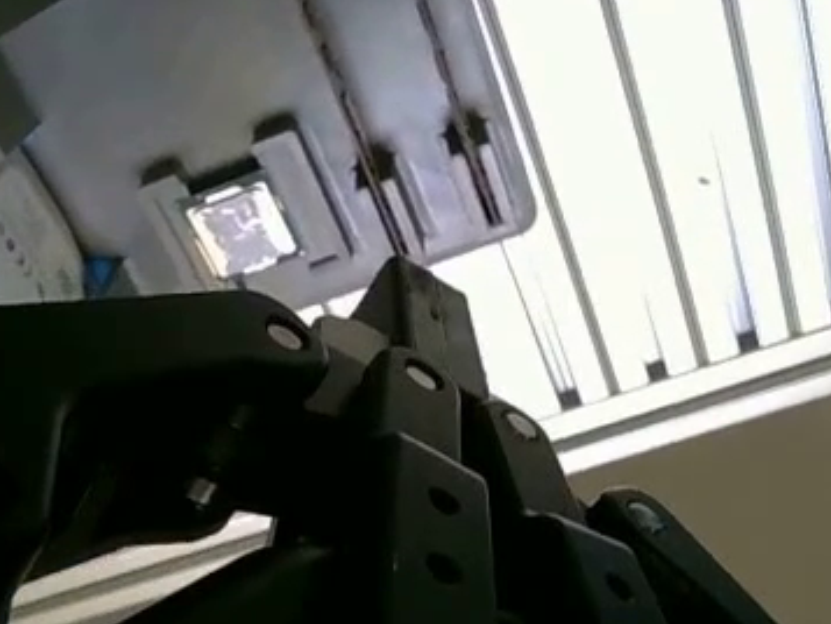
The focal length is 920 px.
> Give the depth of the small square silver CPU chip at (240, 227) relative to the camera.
~34.4 cm.
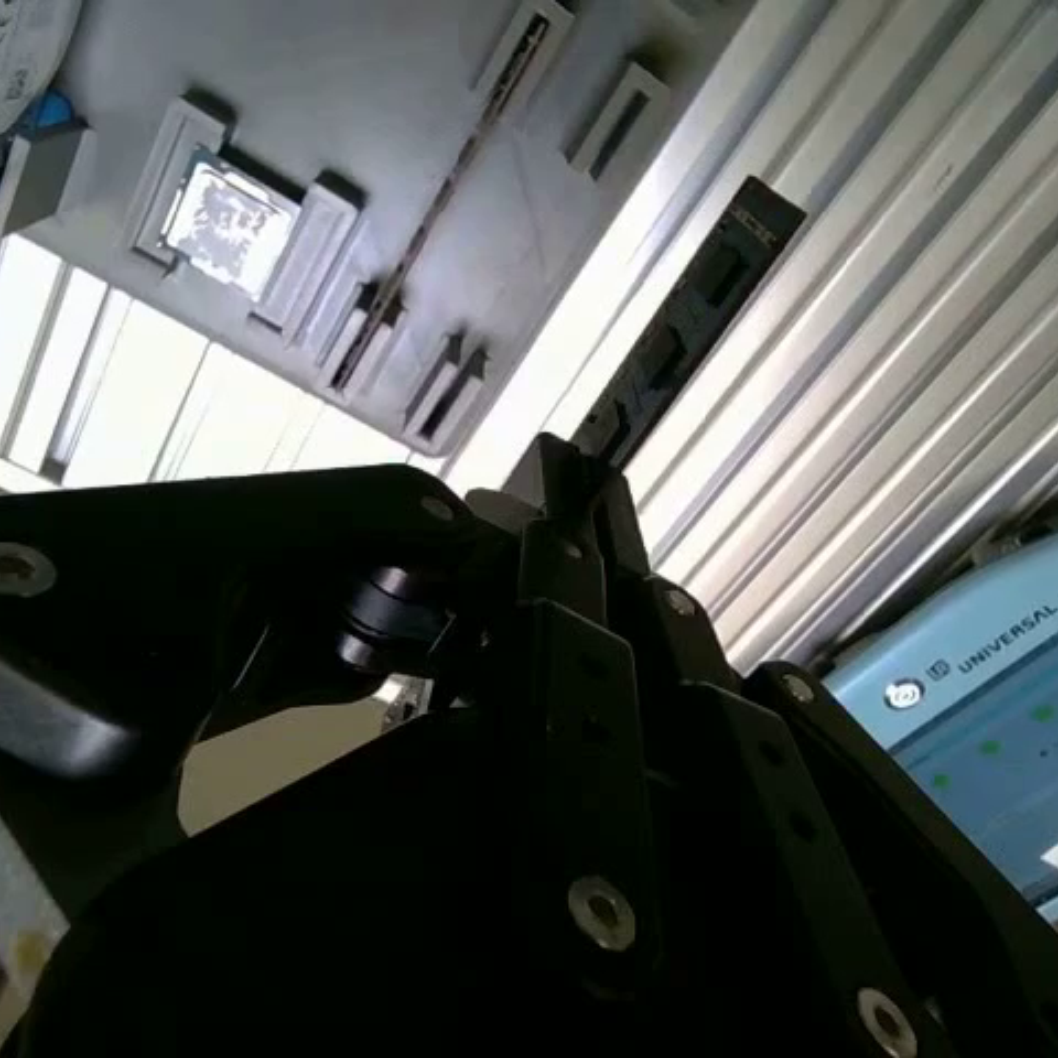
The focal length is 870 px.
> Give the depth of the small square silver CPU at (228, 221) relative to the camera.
~28.8 cm.
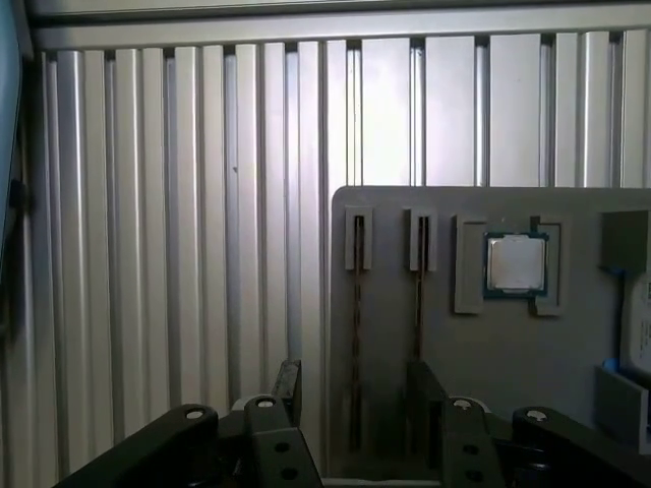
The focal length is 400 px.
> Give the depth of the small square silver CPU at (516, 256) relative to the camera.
~22.7 cm.
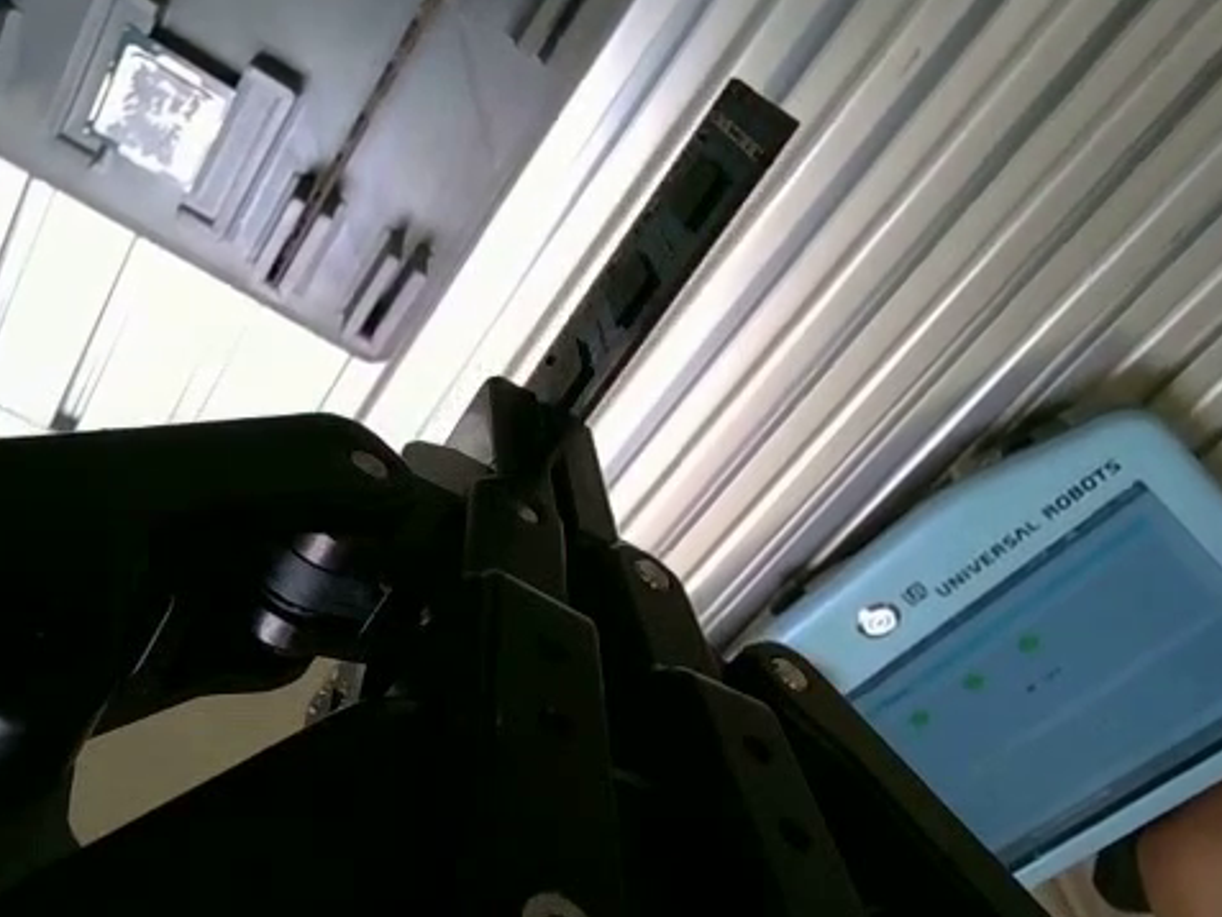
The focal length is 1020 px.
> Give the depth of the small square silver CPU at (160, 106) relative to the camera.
~31.9 cm.
